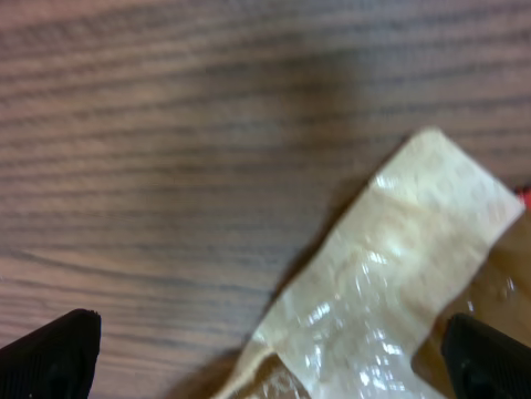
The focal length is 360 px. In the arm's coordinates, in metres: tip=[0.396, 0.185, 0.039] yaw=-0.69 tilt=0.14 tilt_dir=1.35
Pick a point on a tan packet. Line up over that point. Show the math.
Tan packet: pixel (437, 249)
Spot straight below the gripper: (281, 254)
Offset right in the picture ≈ 0.052 m
Offset up in the picture ≈ 0.011 m
Picture right, in the arm's axes = (cos(yaw), sin(yaw)) = (cos(-0.69), sin(-0.69)) = (0.771, -0.637)
Picture up, in the arm's axes = (-sin(yaw), cos(yaw)) = (0.637, 0.771)
Move = offset right × picture right + offset up × picture up = 0.052 × (0.771, -0.637) + 0.011 × (0.637, 0.771) = (0.047, -0.025) m
New position = tip + move = (0.396, 0.185) + (0.047, -0.025) = (0.443, 0.160) m
Length of the move = √(0.047² + (-0.025)²) = 0.053 m
Already lined up (within 0.02 m)? 0.053 ≥ 0.02, so no
